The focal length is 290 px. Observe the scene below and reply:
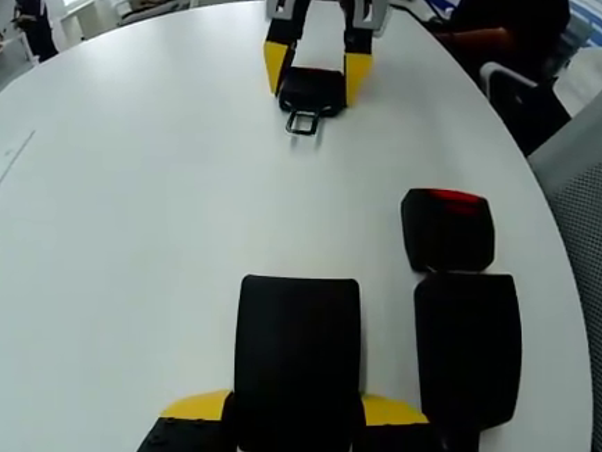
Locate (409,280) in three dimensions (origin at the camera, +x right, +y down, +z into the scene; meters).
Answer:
(0.060, 0.029, 0.153)

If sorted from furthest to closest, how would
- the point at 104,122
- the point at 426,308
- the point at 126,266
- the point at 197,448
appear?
the point at 104,122, the point at 126,266, the point at 426,308, the point at 197,448

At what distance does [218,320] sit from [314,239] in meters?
0.069

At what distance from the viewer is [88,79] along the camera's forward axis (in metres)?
0.305

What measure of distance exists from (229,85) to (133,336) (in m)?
0.234

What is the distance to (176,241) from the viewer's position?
16.2 centimetres

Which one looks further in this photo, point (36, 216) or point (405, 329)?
point (36, 216)

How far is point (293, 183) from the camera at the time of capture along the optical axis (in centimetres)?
18.7

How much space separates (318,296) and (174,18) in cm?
61.0

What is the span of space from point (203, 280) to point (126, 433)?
3.72 inches

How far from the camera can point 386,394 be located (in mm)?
120

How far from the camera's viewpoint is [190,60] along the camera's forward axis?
0.977 ft

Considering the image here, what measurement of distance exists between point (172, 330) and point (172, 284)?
0.085ft

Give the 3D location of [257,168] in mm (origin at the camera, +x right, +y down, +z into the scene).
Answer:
(-29, -39, 194)

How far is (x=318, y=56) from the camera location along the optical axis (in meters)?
0.298

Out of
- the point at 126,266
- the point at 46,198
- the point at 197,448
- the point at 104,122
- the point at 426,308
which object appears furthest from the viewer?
the point at 104,122

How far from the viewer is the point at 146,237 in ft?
0.534

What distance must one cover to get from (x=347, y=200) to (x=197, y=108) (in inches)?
6.23

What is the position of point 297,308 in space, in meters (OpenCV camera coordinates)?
(-0.001, 0.030, 0.106)

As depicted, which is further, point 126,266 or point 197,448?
point 126,266

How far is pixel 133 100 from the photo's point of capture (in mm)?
252

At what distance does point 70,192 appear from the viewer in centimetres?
18.5

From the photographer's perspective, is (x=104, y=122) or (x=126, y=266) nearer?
(x=126, y=266)
